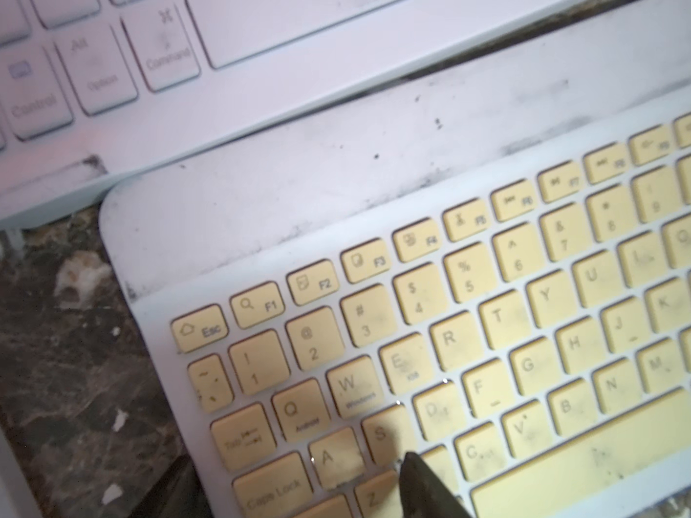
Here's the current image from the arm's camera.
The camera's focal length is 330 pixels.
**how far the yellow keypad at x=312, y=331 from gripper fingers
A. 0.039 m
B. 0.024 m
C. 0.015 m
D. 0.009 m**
A

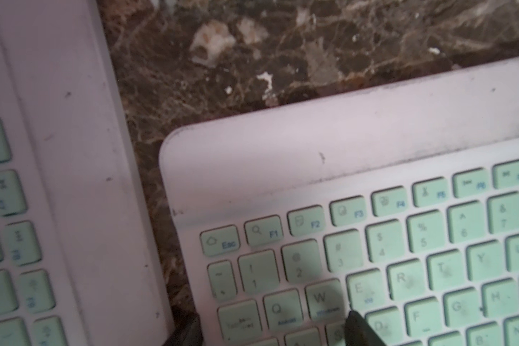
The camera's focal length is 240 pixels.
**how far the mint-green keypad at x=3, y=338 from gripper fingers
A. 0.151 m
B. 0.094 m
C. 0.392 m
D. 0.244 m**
B

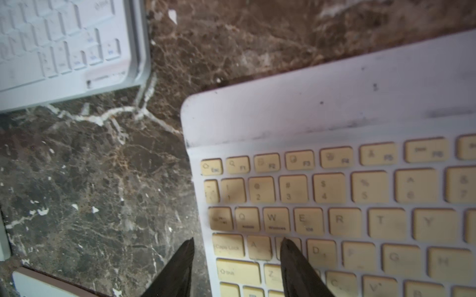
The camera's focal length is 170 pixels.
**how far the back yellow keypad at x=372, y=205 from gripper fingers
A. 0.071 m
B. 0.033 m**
A

